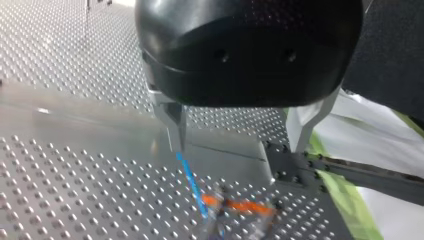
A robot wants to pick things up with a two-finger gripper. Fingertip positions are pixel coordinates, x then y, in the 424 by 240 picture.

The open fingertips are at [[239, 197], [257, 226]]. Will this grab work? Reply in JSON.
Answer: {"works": true}

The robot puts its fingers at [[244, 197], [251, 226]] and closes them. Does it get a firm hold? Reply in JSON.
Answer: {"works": true}

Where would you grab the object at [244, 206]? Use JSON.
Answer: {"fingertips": [[246, 201], [250, 223]]}

